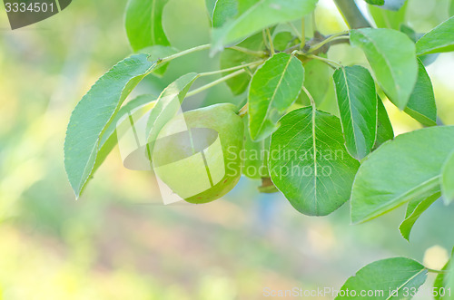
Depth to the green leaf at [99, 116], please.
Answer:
0.380 m
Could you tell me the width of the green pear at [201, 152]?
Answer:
0.056 m
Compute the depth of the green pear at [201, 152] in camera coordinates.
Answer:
0.409 m
